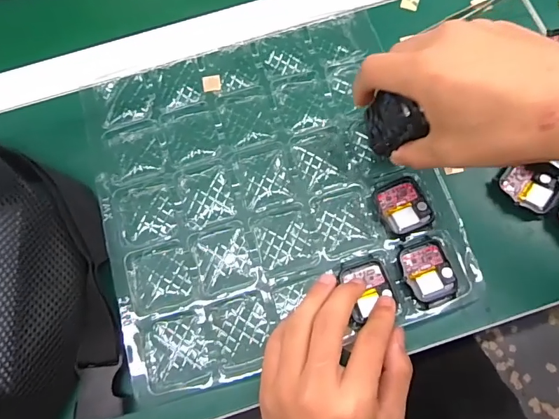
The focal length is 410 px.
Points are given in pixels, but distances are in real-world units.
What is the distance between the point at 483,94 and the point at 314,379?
0.193 m

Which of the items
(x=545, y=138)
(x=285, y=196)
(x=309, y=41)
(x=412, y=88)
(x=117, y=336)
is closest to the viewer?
(x=545, y=138)

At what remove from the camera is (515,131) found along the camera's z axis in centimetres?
21.5

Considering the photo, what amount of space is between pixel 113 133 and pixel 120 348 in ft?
0.582

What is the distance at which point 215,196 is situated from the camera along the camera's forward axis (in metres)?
0.340

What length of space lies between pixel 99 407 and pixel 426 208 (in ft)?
0.904

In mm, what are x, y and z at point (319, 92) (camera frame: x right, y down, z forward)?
(35, -103, 360)

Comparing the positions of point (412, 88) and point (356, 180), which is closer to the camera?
point (412, 88)

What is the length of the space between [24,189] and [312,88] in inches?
9.40

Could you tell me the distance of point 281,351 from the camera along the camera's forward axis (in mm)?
278

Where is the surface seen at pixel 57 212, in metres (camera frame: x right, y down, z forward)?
(-0.165, 0.002, 0.311)

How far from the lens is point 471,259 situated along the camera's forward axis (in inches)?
12.07

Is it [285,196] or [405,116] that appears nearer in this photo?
[405,116]

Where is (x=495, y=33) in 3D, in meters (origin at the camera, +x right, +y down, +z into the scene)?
(0.118, -0.096, 0.222)

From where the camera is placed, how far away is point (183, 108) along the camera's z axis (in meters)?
0.365

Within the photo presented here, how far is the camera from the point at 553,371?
93.9 cm

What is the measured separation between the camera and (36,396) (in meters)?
0.279

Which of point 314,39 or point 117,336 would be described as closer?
point 117,336

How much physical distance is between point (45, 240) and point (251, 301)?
156mm

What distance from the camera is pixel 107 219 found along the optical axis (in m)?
0.332

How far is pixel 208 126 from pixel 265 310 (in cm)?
16.4

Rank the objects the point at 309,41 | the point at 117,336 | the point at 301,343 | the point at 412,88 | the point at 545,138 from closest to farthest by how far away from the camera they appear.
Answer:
the point at 545,138, the point at 412,88, the point at 301,343, the point at 117,336, the point at 309,41

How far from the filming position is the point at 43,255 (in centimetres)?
29.9
